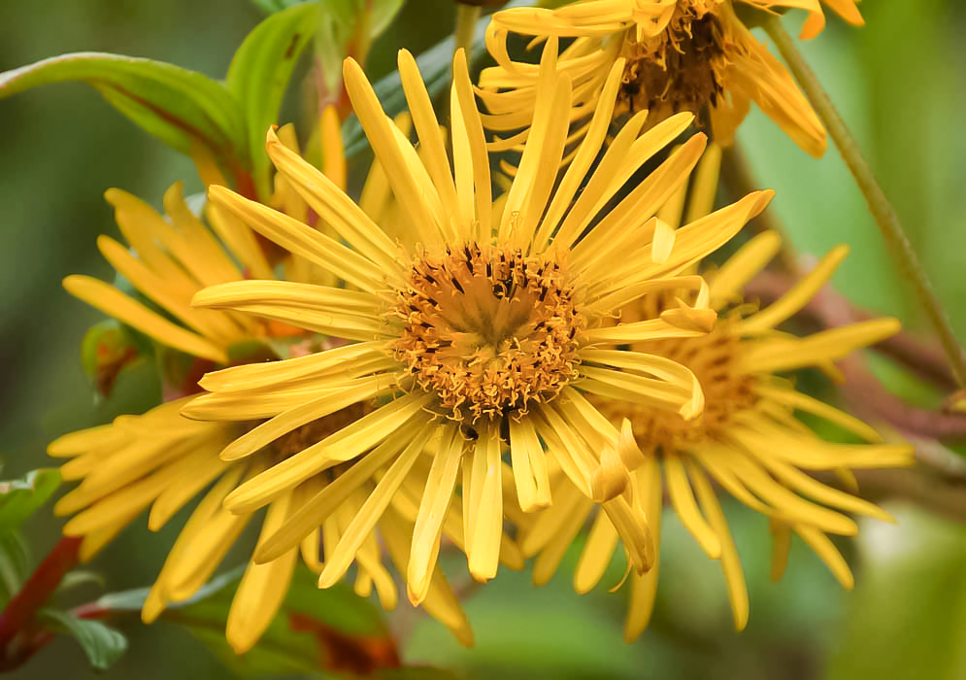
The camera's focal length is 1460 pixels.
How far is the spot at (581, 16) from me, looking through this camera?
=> 4.7 inches.
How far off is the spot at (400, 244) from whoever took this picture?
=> 5.1 inches.
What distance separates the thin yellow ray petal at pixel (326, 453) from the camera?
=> 4.7 inches.
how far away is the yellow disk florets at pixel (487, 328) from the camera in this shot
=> 5.1 inches.
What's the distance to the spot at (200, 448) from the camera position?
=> 5.4 inches.
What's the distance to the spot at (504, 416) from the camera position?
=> 4.9 inches.
